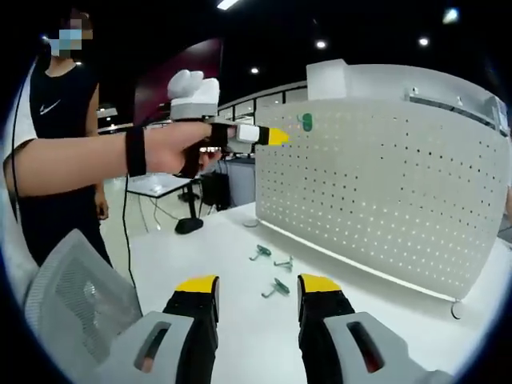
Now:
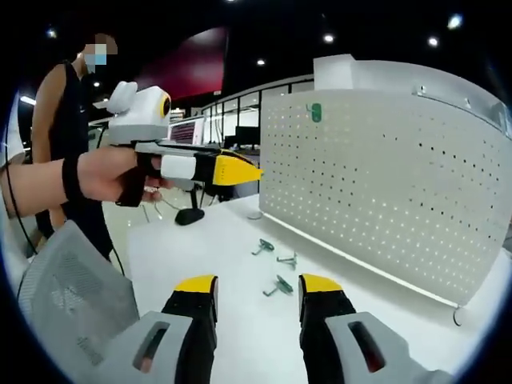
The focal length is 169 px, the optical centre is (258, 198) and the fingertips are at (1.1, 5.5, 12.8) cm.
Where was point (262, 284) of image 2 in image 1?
[260, 286]
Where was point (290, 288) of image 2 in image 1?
[287, 290]
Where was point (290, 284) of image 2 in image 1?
[287, 286]
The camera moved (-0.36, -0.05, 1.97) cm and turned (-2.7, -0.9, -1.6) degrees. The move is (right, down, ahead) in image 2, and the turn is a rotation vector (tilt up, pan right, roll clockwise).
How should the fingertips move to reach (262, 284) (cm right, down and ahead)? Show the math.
In image 1: (260, 286)
Lens distortion: small
Corrected for the turn = (260, 286) rotated by (2.7, 0.9, 1.6) degrees = (260, 276)
Disparity in y = 276 - 284 = -8 px, too small to triangulate
Estimated depth ~ 28.6 cm
Right of the camera ~ 0.7 cm
Down from the camera ~ 16.1 cm
Offset = (right, down, depth) - fingertips = (0.7, 16.1, 28.6) - (1.1, 5.5, 12.8) = (-0.4, 10.6, 15.8) cm
Between the fingers? no
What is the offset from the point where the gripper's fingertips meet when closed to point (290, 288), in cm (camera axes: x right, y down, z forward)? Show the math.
In image 1: (287, 290)
Lens distortion: too large to triangulate
Estimated depth ~ 26.8 cm
Right of the camera ~ 5.6 cm
Down from the camera ~ 16.1 cm
Offset = (right, down, depth) - fingertips = (5.6, 16.1, 26.8) - (1.1, 5.5, 12.8) = (4.5, 10.6, 14.0) cm
Between the fingers? no
